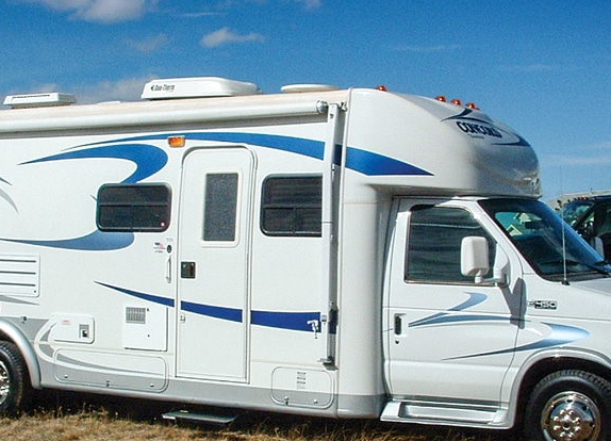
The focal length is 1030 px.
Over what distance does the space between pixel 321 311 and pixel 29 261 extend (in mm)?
3015

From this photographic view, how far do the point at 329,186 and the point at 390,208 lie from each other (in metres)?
0.52

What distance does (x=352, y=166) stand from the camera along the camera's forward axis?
809cm

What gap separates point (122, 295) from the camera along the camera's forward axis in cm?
892

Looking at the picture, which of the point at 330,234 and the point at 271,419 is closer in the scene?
the point at 330,234

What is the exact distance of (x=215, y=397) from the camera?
335 inches

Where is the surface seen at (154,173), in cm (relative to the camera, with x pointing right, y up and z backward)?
(-130, 41, -887)

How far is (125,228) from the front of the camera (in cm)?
896

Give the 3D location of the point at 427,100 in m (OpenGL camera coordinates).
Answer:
(0.98, 0.97, -8.45)

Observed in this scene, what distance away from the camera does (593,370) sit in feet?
25.1

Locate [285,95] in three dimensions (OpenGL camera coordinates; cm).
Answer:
(-16, 103, -855)

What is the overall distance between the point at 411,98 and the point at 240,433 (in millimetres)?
3211

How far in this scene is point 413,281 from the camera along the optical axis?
8.02m

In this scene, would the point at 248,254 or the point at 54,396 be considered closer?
the point at 248,254

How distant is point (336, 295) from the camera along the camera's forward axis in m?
8.05

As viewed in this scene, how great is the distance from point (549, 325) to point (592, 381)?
1.63 ft

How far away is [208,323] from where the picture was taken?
8529 millimetres

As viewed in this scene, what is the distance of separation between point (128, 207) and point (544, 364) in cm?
374

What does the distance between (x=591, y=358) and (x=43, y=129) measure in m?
5.19

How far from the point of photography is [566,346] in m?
7.57
